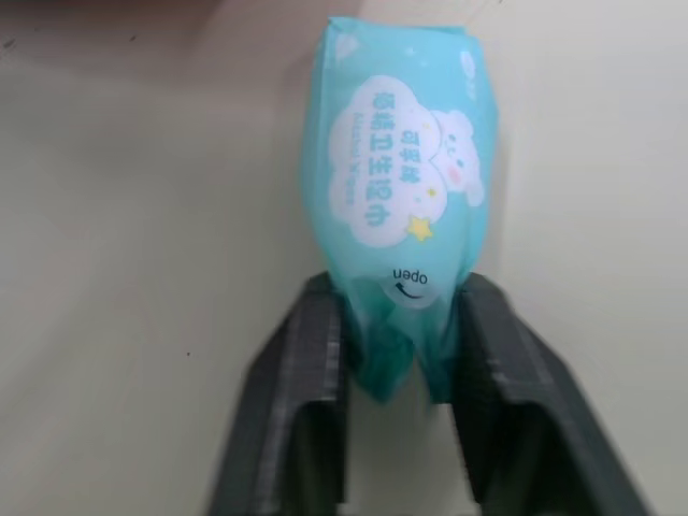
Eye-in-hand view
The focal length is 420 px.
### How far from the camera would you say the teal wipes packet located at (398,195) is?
Somewhere near 8.1 centimeters.

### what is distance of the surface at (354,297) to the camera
I'd say 7.8 centimeters.

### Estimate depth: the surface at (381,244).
I'd say 7.7 centimeters.

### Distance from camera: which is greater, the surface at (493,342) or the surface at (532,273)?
That's the surface at (532,273).

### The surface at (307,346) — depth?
Maybe 6.7 centimeters.

